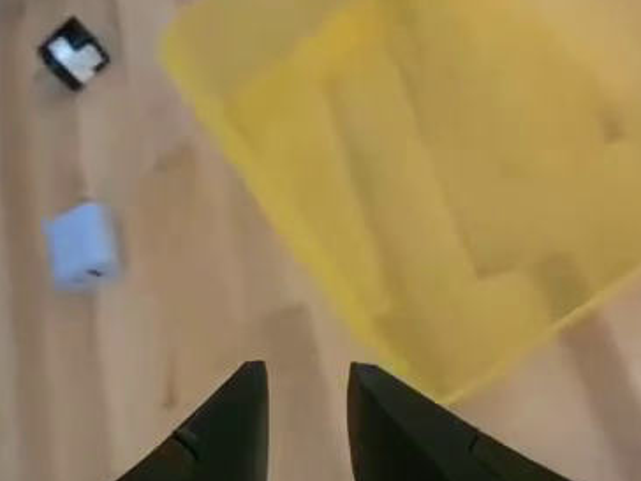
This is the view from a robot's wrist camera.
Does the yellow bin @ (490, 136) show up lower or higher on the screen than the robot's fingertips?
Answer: Higher.
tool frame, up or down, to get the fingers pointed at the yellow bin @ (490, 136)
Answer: Up.
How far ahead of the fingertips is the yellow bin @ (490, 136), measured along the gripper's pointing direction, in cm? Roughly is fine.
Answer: Approx. 21 cm.
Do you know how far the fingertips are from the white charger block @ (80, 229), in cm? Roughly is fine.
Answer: Approx. 29 cm.
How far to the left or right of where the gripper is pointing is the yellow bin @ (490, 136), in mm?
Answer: Right by 107 mm.
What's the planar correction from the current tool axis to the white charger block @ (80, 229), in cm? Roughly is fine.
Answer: Left by 13 cm, down by 3 cm.
